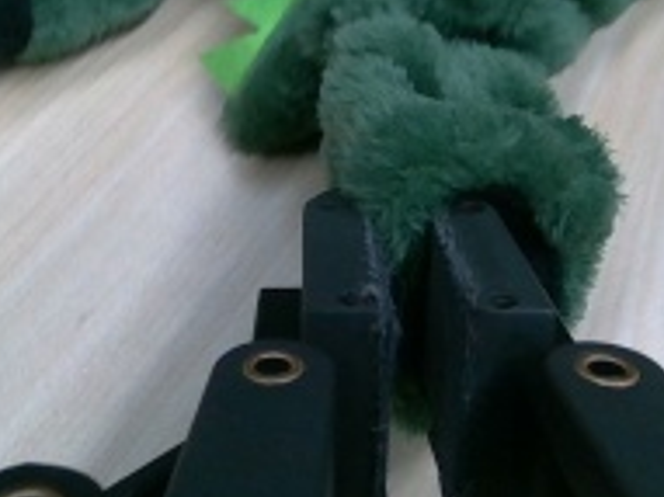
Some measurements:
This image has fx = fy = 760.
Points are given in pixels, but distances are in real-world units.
A straight line from pixel (554, 286) to pixel (624, 373) would be 0.032 meters long.
From the lens, pixel (554, 286) is about 0.100 meters away.
Going straight from pixel (655, 227) to pixel (457, 238) covers 0.097 meters.
Measured in 3D, the distance from pixel (26, 88) to pixel (39, 307) is 0.055 meters.
Measured from the camera, pixel (39, 307) is 0.141 meters away.
Relative to the camera, pixel (624, 373) sits at a depth of 0.069 meters.
